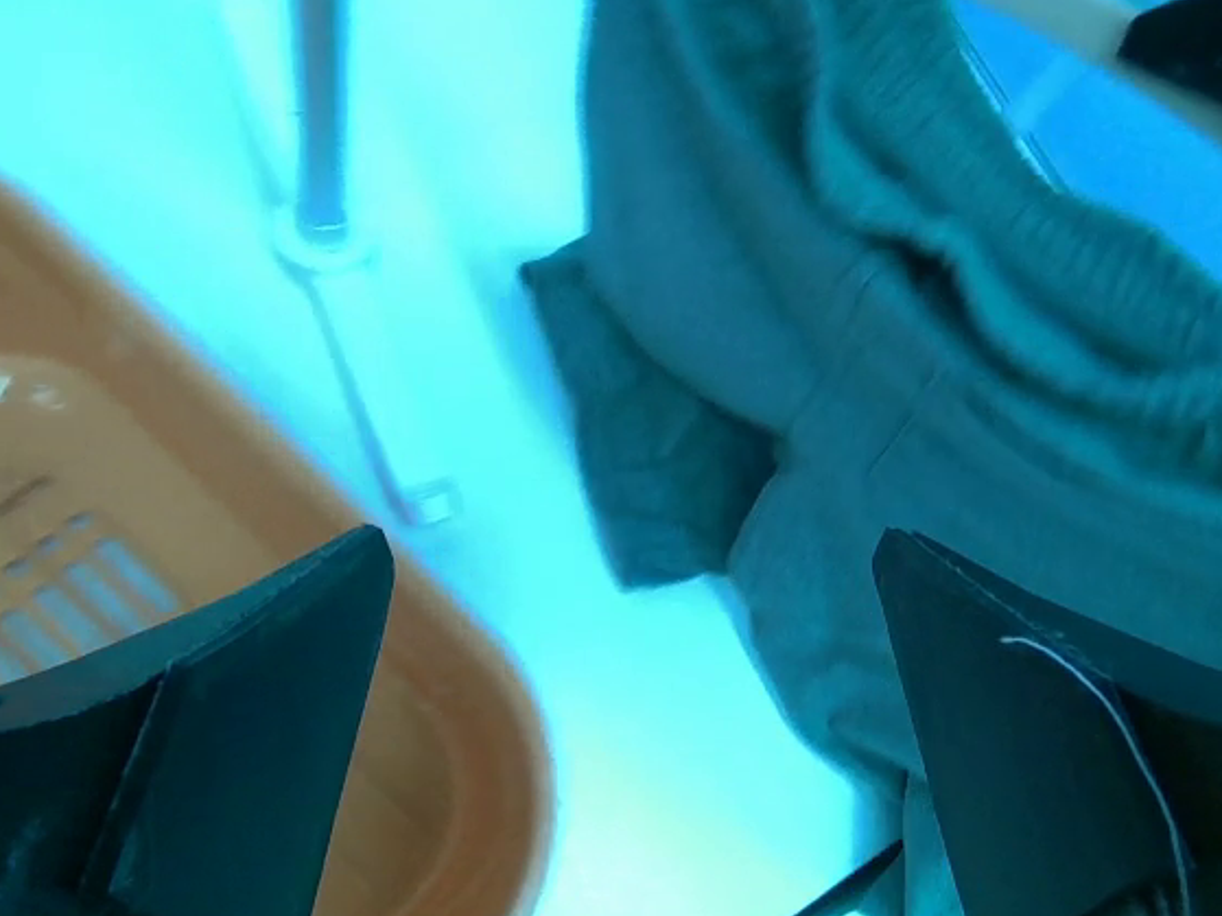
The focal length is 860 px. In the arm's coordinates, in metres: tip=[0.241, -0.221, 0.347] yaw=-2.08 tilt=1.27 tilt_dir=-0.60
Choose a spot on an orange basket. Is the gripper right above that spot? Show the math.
Orange basket: at (116, 497)
Spot straight below the gripper: (501, 676)
Gap right in the image ~ -0.179 m
Gap up in the image ~ 0.095 m
Image right, in the arm's axes = (cos(yaw), sin(yaw)) = (cos(-2.08), sin(-2.08)) = (-0.487, -0.873)
Image up, in the arm's axes = (-sin(yaw), cos(yaw)) = (0.873, -0.487)
Move = gap right * image right + gap up * image up = -0.179 * (-0.487, -0.873) + 0.095 * (0.873, -0.487) = (0.170, 0.110) m
Target = tip + move = (0.241, -0.221) + (0.170, 0.110) = (0.411, -0.111) m
Distance to move = sqrt(0.170**2 + 0.110**2) = 0.202 m
Lined up (within 0.02 m)? 0.202 >= 0.02, so no
